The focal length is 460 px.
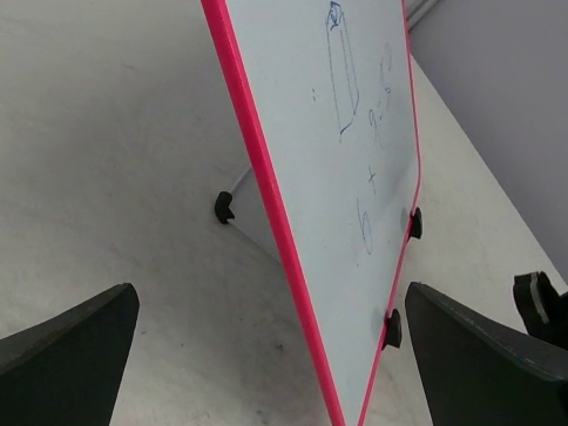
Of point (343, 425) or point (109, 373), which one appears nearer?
point (109, 373)

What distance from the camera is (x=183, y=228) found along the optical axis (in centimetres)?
30.9

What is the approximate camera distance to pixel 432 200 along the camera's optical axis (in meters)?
0.585

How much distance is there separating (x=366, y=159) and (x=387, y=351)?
0.163 meters

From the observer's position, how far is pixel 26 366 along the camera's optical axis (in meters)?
0.082

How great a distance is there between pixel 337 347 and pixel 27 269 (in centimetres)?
16.5

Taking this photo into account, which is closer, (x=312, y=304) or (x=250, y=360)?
(x=312, y=304)

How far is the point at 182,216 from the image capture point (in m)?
0.314

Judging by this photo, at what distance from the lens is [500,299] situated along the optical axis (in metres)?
0.552

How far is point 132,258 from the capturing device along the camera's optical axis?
27.2 cm

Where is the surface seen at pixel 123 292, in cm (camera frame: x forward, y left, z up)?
(13.6, 4.8, -2.4)

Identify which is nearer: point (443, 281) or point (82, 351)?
point (82, 351)

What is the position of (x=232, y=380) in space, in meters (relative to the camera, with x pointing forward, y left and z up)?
(0.266, 0.030, -0.099)

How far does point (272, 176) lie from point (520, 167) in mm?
773

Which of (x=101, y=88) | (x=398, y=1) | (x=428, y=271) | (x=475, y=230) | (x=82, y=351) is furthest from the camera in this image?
(x=475, y=230)

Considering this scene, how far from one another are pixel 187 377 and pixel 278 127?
6.01 inches

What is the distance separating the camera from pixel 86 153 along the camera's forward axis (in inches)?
11.66

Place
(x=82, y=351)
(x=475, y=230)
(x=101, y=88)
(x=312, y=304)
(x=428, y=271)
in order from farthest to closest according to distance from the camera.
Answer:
(x=475, y=230)
(x=428, y=271)
(x=101, y=88)
(x=312, y=304)
(x=82, y=351)

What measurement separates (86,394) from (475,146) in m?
0.875

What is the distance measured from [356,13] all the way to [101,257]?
0.696ft

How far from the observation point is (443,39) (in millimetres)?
900

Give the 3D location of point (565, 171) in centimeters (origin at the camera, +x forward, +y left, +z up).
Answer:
(76.9, -46.5, 6.7)

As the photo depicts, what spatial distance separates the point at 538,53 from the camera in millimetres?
789
